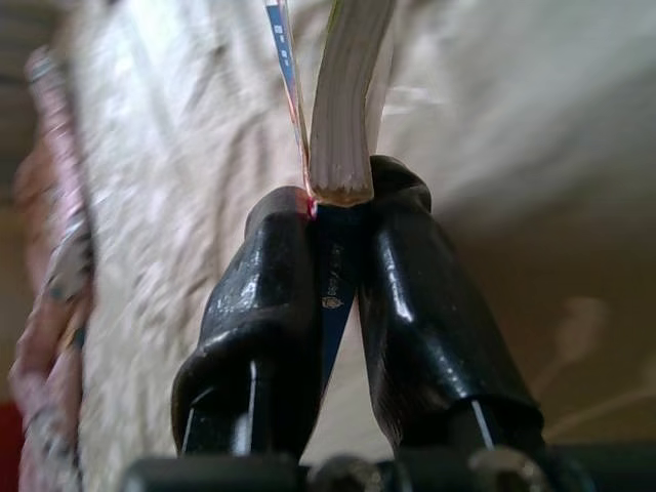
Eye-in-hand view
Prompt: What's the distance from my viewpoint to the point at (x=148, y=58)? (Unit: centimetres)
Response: The camera sees the point at (x=148, y=58) at a depth of 72.5 cm.

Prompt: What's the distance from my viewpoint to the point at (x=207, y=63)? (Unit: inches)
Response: Along the camera's viewing axis, the point at (x=207, y=63) is 20.4 in out.

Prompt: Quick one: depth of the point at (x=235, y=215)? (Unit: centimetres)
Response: Relative to the camera, the point at (x=235, y=215) sits at a depth of 42.7 cm.

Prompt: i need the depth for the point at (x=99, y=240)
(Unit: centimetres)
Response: The estimated depth of the point at (x=99, y=240) from the camera is 88.8 cm.

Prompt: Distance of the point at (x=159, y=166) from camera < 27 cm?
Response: no

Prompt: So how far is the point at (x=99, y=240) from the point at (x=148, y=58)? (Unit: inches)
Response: As the crow flies, the point at (x=99, y=240) to the point at (x=148, y=58) is 15.9 in.

